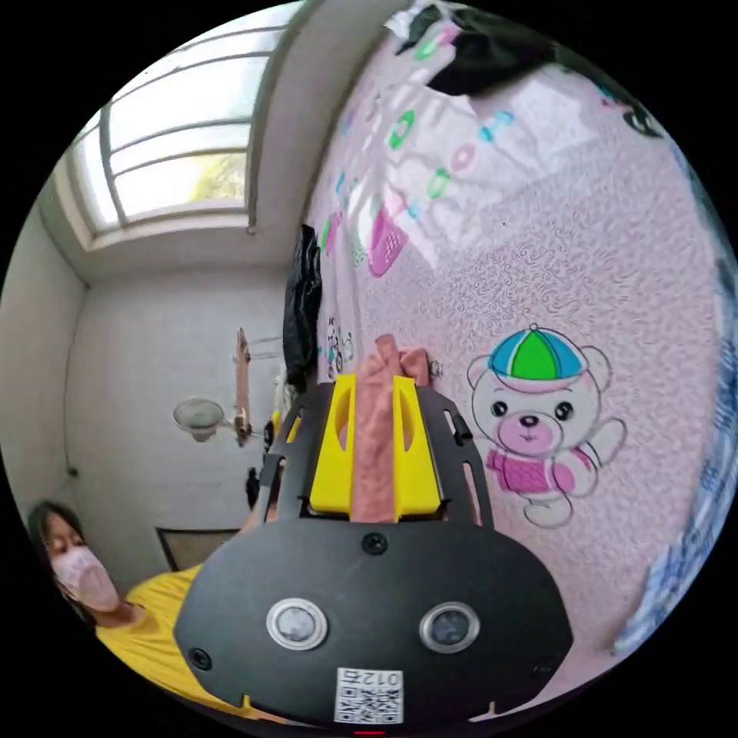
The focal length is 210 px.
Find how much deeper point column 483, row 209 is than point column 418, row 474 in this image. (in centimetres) approx. 10.5 cm
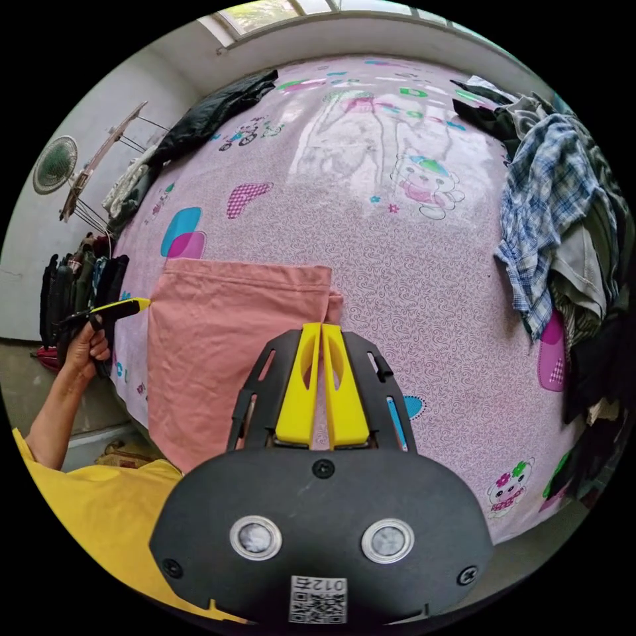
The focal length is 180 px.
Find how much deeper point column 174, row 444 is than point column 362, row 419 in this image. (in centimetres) approx. 18.9 cm
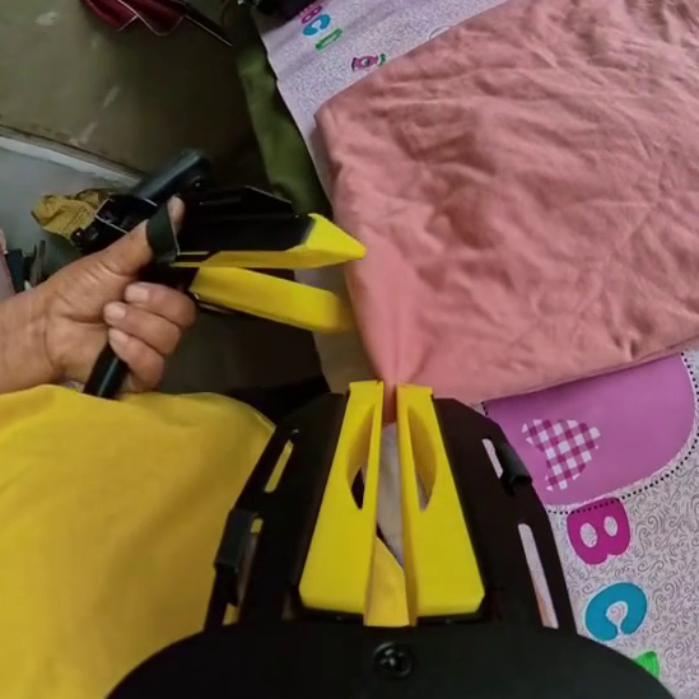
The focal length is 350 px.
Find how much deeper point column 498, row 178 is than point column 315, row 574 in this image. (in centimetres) approx. 15.3 cm
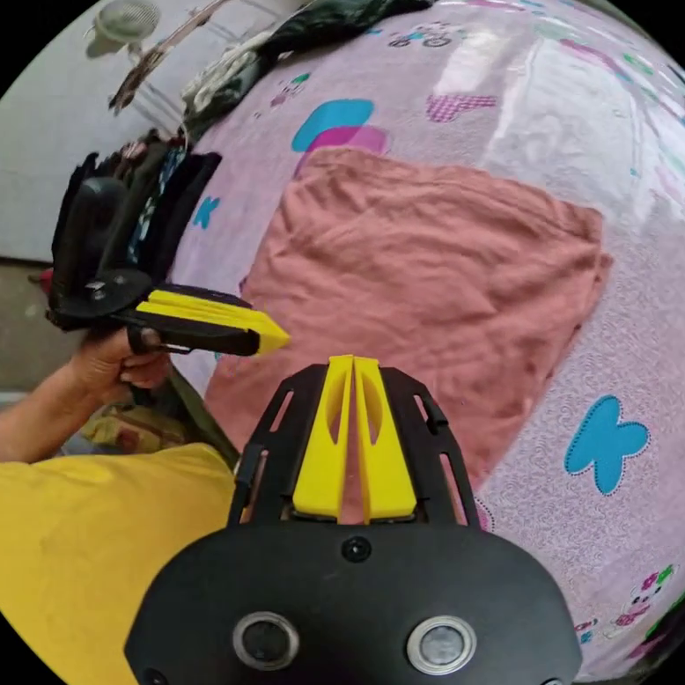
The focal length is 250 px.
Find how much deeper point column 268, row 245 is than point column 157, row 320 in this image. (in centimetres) approx. 17.0 cm
